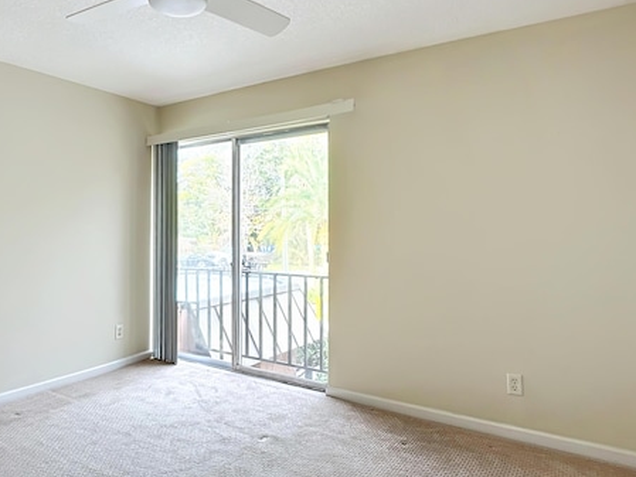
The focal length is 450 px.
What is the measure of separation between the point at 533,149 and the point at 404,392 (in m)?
1.67

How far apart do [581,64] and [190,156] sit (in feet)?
9.99

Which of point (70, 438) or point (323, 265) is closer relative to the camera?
point (70, 438)

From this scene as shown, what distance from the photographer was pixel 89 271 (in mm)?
3594

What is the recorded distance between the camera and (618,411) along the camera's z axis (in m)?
2.44

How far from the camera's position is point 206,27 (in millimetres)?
2531

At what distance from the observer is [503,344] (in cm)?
270

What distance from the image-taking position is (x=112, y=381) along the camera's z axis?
3.49 m

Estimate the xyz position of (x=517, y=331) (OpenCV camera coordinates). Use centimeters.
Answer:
(111, 52, 266)

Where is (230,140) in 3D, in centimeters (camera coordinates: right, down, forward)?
(-76, -84, 383)

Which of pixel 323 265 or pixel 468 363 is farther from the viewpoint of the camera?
pixel 323 265

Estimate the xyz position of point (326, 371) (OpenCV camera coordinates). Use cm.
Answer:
(6, 104, 363)

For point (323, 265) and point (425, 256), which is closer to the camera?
point (425, 256)

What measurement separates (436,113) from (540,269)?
1089 mm

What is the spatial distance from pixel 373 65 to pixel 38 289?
2879 mm

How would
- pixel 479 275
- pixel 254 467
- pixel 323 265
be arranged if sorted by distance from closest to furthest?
1. pixel 254 467
2. pixel 479 275
3. pixel 323 265

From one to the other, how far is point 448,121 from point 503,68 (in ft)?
1.33

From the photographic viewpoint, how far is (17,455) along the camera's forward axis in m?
2.33

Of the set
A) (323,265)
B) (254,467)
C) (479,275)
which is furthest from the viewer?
(323,265)

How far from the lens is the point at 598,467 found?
2.39m

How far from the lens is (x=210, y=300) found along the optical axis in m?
4.18

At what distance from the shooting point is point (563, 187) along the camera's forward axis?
2522 mm

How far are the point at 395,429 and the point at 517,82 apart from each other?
2122mm
